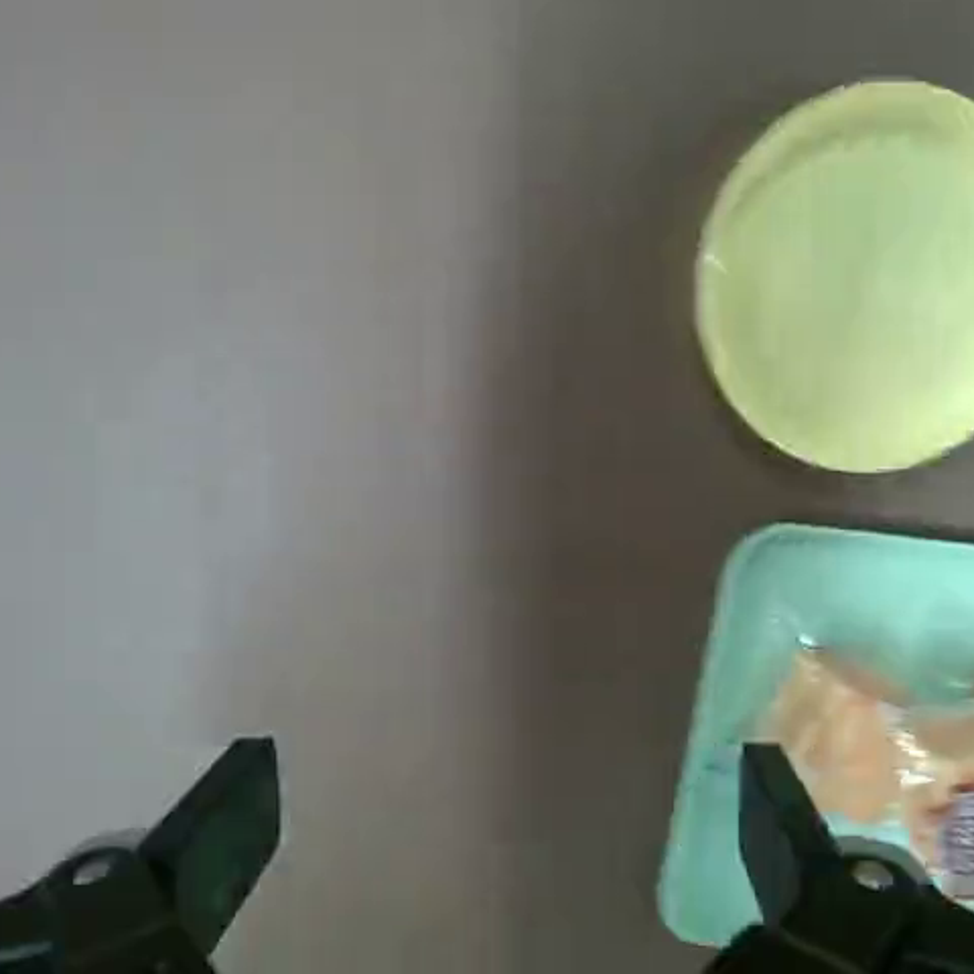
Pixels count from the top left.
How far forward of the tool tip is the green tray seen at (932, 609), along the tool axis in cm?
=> 29.0 cm.
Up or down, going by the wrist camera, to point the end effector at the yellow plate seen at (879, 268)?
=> Up.
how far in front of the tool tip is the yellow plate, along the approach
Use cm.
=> 26.0 cm.
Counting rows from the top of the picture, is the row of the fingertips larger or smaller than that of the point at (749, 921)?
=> Smaller.
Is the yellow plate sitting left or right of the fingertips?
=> Right.
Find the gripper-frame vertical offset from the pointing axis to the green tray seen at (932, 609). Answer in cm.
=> Down by 4.9 cm.
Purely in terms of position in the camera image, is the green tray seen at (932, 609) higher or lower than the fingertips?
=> Higher.
